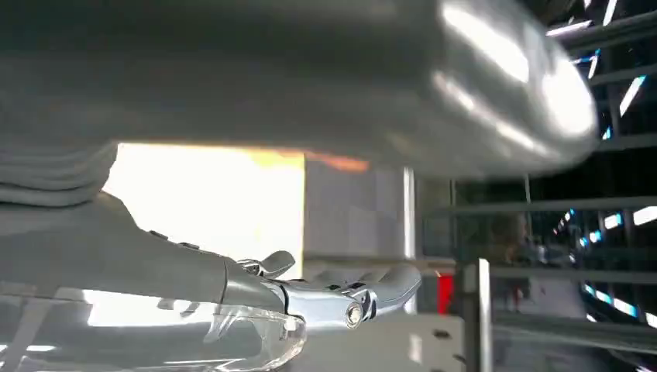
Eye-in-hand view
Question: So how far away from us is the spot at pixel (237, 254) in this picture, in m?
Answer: 0.575

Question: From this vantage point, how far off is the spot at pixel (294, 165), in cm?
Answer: 74.9

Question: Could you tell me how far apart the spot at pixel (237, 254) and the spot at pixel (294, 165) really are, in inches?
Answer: 10.0

